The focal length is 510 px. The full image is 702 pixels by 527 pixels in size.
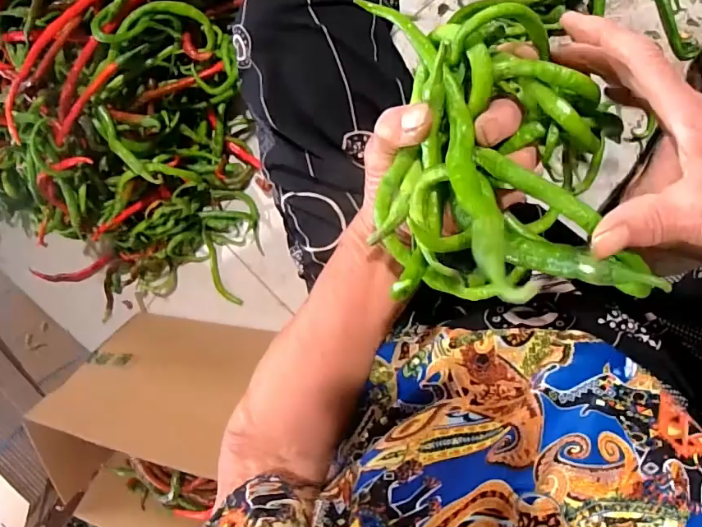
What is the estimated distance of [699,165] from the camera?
0.601 feet

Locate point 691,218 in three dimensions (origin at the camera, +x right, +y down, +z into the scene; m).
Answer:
(0.145, -0.024, 0.181)

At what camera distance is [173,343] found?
74.4 centimetres

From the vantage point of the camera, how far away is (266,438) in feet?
1.121

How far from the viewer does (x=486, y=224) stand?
19.0cm

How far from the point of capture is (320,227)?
410mm

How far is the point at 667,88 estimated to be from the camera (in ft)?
0.624

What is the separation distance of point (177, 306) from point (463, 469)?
70.6 cm

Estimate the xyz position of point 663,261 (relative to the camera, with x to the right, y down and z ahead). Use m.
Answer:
(0.413, -0.012, 0.579)

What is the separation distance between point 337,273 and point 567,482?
20.6 cm

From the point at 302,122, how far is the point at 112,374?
0.555 meters

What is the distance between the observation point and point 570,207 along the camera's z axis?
0.211 meters

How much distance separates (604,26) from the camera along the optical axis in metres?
0.207

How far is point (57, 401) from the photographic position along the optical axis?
68.2cm

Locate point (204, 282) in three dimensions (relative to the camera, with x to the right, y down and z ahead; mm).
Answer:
(-241, 27, 805)

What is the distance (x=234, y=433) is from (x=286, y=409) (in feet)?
0.168
